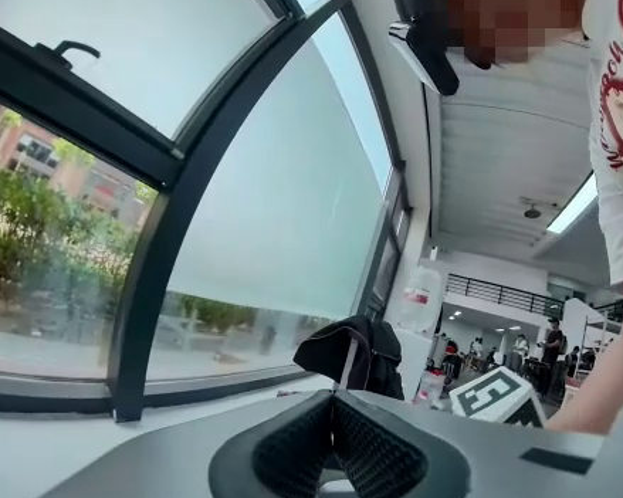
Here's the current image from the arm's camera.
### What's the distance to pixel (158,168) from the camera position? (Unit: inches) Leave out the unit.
18.5

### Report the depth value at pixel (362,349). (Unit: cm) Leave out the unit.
61.0

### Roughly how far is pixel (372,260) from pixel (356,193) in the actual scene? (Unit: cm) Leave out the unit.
70.0

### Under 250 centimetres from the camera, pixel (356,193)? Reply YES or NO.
YES

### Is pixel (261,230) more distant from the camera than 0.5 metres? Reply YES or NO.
YES

